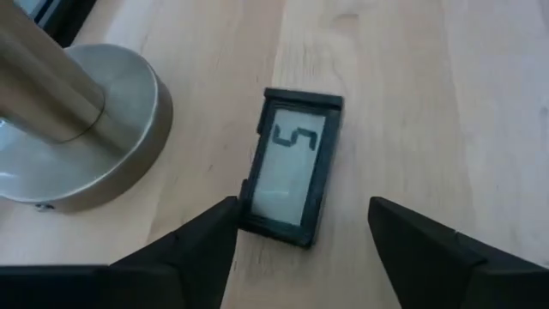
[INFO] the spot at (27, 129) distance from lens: 4.9 in
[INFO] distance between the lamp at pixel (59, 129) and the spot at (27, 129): 0.5 in
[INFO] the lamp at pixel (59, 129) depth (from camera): 5.0 in
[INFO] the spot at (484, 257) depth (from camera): 2.4 in
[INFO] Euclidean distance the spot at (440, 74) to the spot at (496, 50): 1.2 in
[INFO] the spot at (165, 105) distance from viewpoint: 5.9 in
